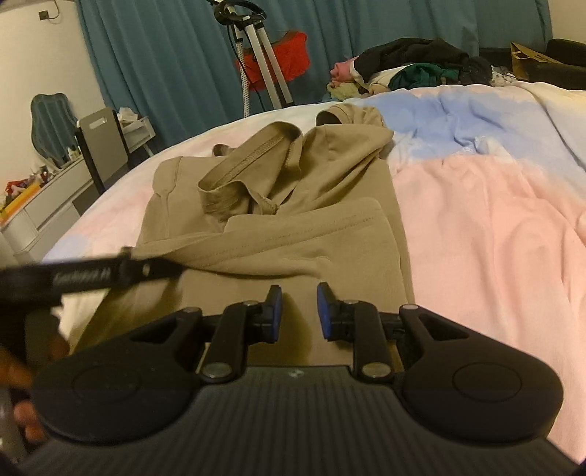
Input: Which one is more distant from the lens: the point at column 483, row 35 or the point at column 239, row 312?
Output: The point at column 483, row 35
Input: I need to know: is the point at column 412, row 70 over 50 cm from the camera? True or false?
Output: True
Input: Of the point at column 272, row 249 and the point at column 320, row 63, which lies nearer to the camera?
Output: The point at column 272, row 249
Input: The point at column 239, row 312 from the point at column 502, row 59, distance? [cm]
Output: 170.3 cm
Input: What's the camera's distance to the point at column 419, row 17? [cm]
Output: 94.3 cm
